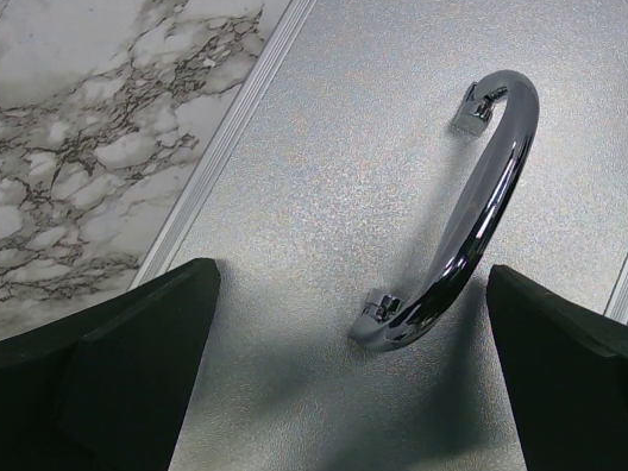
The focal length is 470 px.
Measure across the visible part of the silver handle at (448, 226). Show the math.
Physical span ≈ 8.7 cm
Edges: (388, 350), (523, 75)
Span in pixels = sqrt((523 - 388)^2 + (350 - 75)^2) = 306 px
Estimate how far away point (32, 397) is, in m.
0.069
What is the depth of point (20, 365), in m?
0.068
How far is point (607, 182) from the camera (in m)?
0.164
